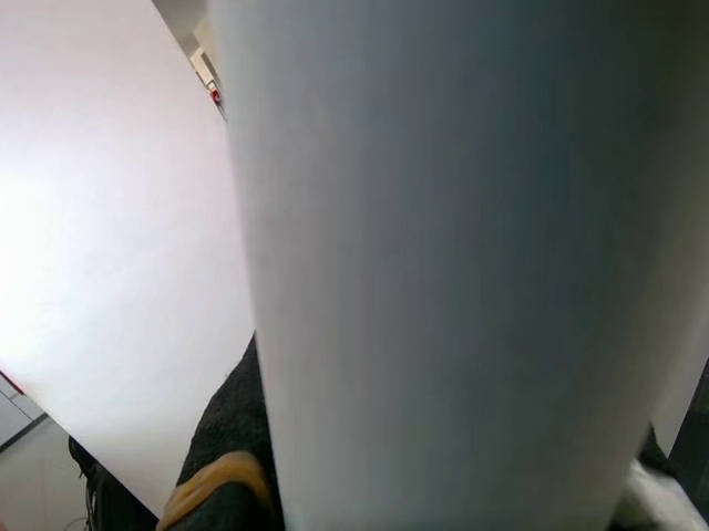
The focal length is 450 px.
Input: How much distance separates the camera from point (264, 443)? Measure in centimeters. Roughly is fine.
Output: 7 centimeters.
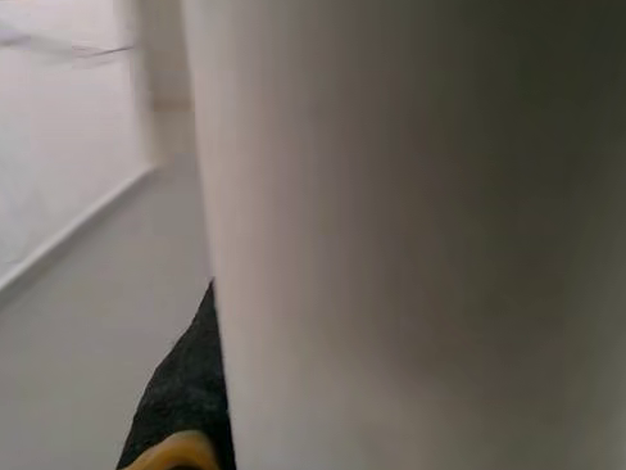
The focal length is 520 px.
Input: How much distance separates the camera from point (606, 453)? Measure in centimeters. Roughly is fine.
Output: 6 centimeters.
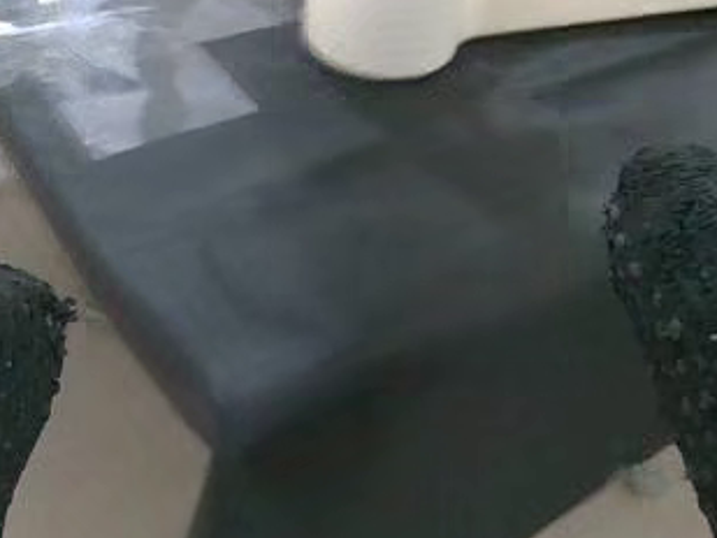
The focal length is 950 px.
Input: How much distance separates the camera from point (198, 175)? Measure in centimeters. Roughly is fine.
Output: 26 centimeters.
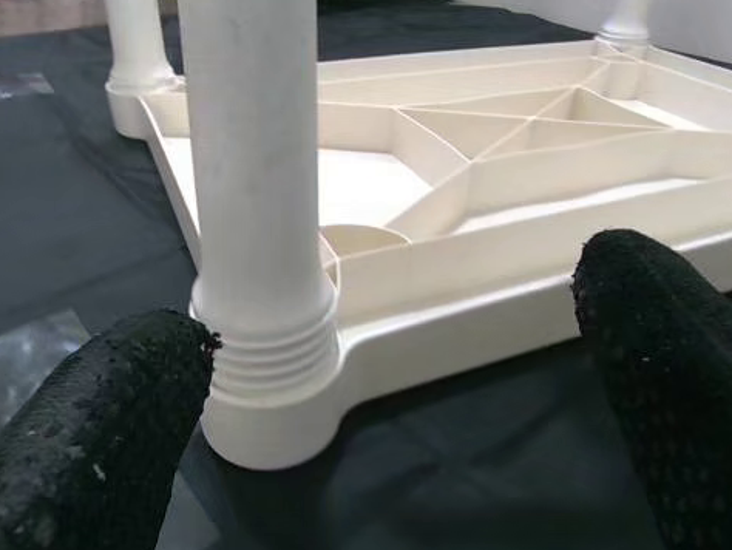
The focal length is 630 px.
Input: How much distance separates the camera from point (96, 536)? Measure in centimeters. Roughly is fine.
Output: 6 centimeters.
